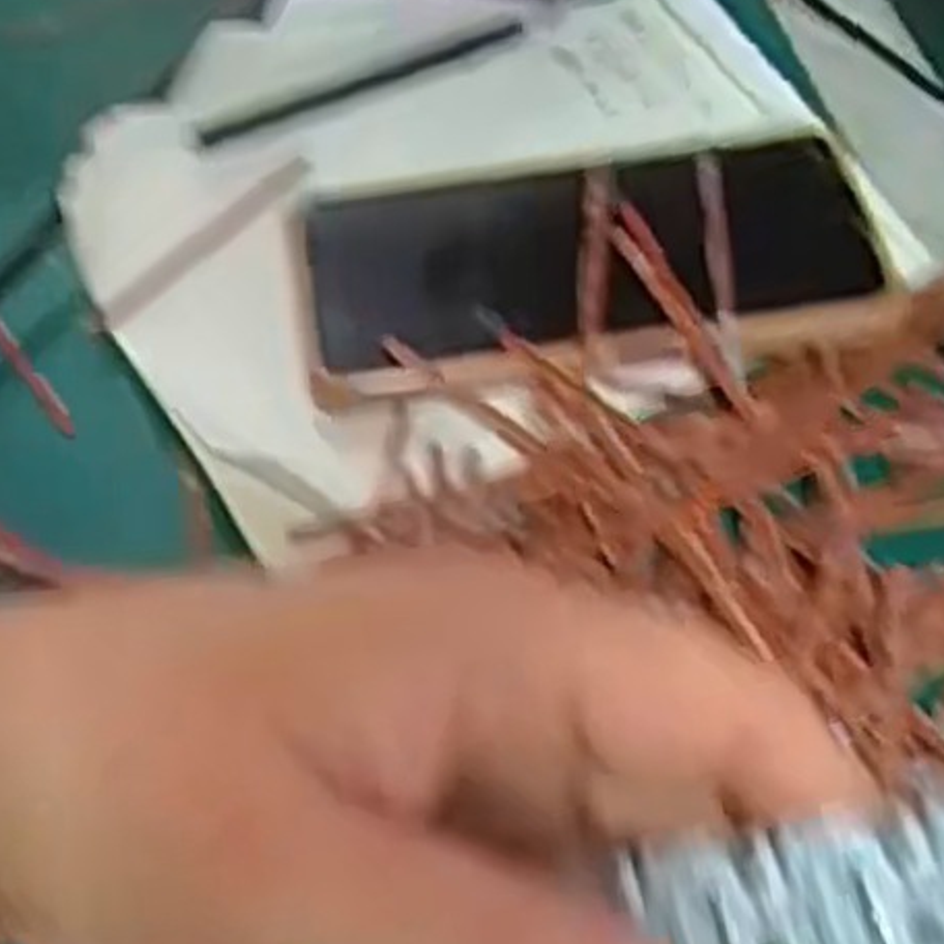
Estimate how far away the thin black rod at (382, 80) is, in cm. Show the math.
Edges: (194, 142), (529, 23)
Actual size parallel to the image plane ≈ 10.9 cm
Size in pixels = √((529 − 194)² + (142 − 23)²) = 356 px
Focal length ≈ 1560 px
Distance = focal length × actual size ÷ size in pixels = 1560 × 10.9 ÷ 356 = 47.8 cm
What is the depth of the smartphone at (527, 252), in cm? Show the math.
Edges: (302, 310), (871, 214)
Actual size parallel to the image plane ≈ 16.0 cm
Size in pixels = √((871 − 302)² + (310 − 214)²) = 577 px
Distance = focal length × actual size ÷ size in pixels = 1560 × 16.0 ÷ 577 = 43.3 cm
